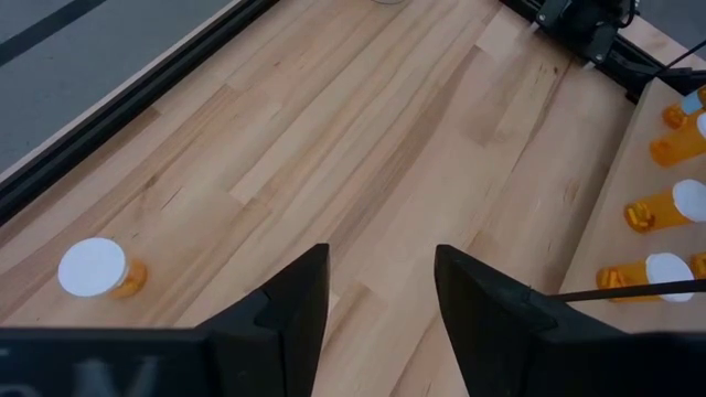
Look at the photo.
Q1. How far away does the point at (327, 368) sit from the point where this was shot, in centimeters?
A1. 34.5 centimeters

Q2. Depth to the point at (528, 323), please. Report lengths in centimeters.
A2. 6.2 centimeters

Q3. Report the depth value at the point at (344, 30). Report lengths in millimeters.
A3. 492 millimeters

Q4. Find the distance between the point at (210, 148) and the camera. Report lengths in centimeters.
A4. 39.4 centimeters

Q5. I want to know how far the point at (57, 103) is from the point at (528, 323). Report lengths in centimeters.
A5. 167.9 centimeters

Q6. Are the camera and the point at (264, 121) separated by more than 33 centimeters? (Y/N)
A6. Y

